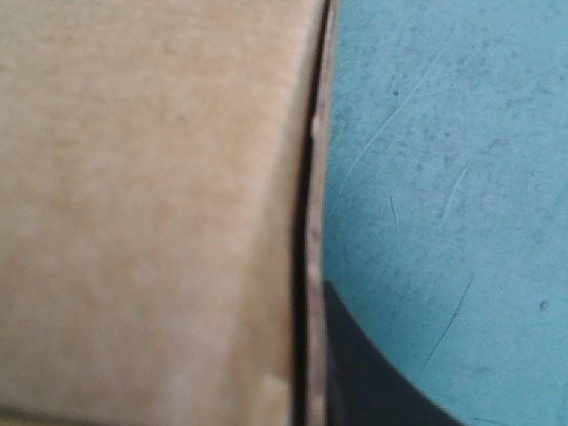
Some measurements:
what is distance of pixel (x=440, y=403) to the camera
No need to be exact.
The depth is 9 in.
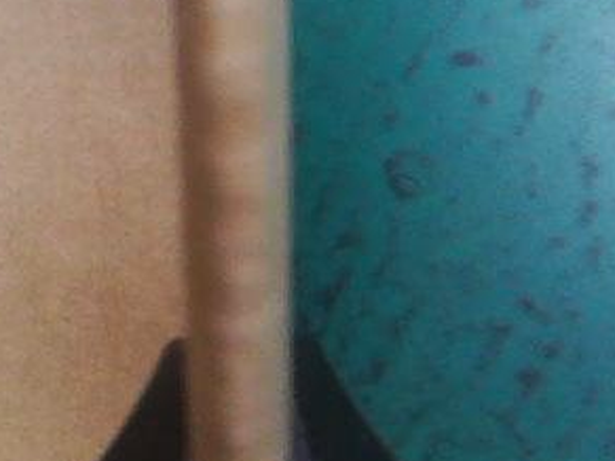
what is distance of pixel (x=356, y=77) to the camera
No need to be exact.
The depth is 8 in.
